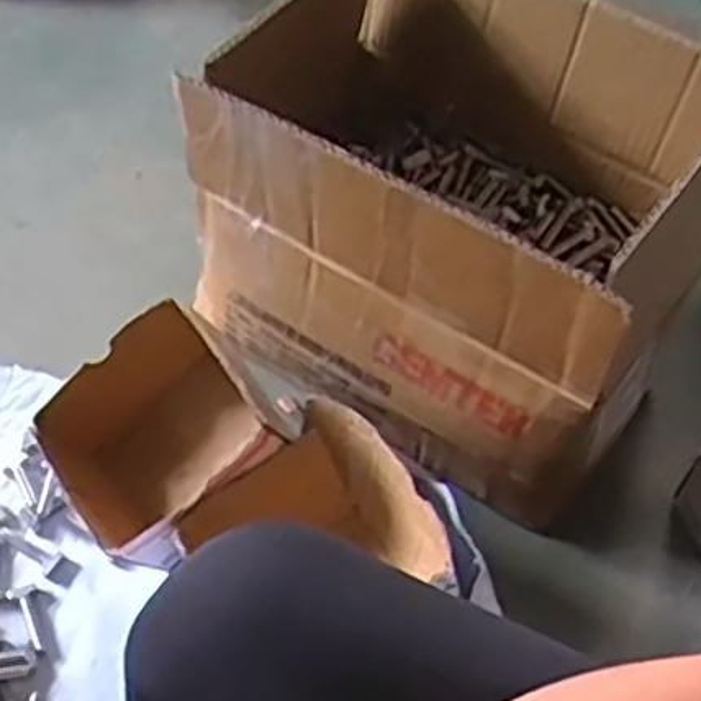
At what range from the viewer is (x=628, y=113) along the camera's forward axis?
2.653ft

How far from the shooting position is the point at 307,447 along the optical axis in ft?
2.32

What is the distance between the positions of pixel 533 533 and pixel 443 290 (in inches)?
9.30

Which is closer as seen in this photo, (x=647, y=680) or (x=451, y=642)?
(x=647, y=680)

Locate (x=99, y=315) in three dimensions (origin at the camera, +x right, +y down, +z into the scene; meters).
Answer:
(-0.220, -0.031, 0.884)

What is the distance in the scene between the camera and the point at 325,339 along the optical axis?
0.77 meters

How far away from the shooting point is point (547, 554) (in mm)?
783

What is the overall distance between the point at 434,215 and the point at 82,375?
0.29m

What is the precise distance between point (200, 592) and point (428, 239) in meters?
0.31

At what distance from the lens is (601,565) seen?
2.569ft

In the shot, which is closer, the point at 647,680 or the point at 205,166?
the point at 647,680

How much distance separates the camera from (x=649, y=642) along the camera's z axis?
0.75 meters

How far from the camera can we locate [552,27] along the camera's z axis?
28.27 inches

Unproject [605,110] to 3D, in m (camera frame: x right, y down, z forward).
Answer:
(0.195, -0.182, 0.821)

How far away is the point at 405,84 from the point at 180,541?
1.397 feet

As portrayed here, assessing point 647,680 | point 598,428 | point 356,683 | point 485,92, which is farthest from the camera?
point 485,92

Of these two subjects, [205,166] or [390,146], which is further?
[390,146]

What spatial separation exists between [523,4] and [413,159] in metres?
0.17

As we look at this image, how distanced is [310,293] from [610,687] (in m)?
0.47

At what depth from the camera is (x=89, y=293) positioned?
899 millimetres

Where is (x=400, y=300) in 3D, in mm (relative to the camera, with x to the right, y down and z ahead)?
(33, -33, 698)

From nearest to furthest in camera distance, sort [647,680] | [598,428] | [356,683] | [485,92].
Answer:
1. [647,680]
2. [356,683]
3. [598,428]
4. [485,92]

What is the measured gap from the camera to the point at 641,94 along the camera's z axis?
0.78 metres
